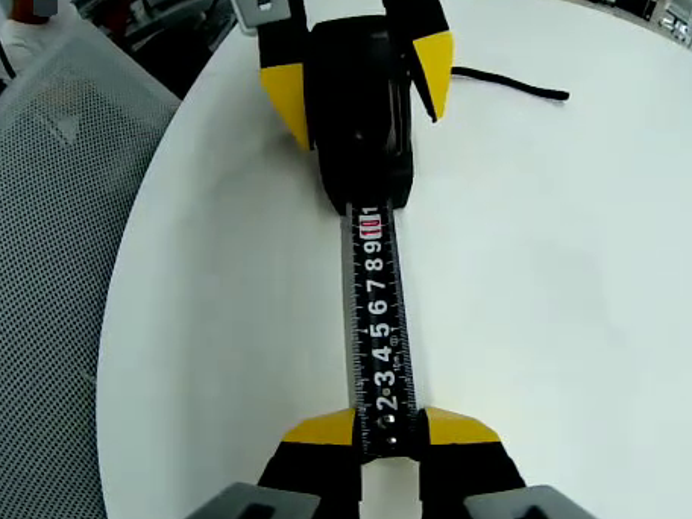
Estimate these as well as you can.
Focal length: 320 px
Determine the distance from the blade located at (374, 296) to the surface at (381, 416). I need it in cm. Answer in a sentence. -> A straight line from the blade located at (374, 296) to the surface at (381, 416) would be 5.0 cm long.
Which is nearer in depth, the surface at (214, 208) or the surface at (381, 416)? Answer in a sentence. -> Out of the surface at (214, 208) and the surface at (381, 416), closest to the camera is the surface at (381, 416).
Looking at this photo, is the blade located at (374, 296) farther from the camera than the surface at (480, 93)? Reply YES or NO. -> NO
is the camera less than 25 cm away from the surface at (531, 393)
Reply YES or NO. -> YES
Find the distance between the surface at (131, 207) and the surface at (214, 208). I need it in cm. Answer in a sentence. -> The distance from the surface at (131, 207) to the surface at (214, 208) is 11.8 cm.
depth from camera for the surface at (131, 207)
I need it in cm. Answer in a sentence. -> The surface at (131, 207) lies at roughly 23.6 cm from the camera.
